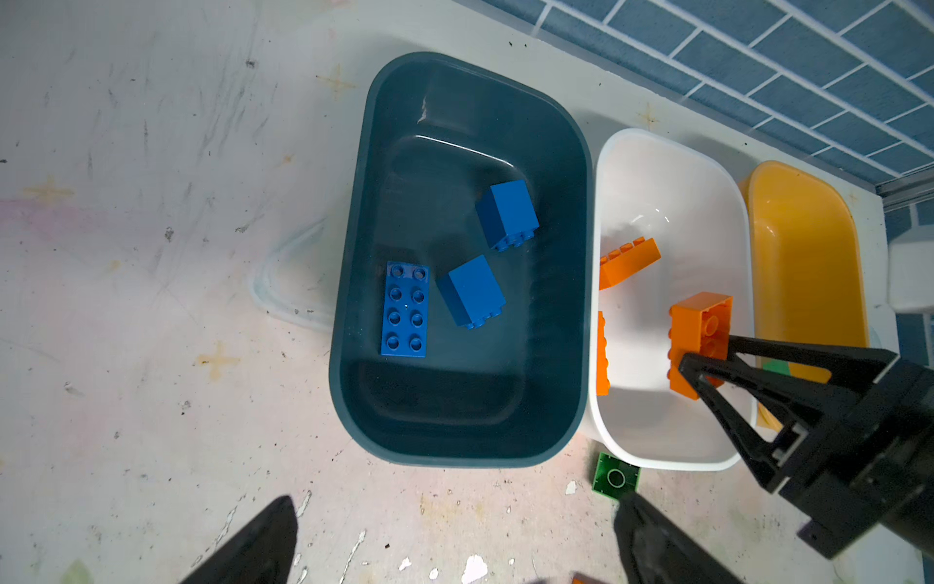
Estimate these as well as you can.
**Question:** One statement says the white tub seen at (669, 195) is right of the image centre; another says it is left. Which should be rejected, the first or the second?
**Answer:** the second

**Question:** If the image were rotated a full 360 degrees, which side would the white tub seen at (669, 195) be on, left or right?
**Answer:** right

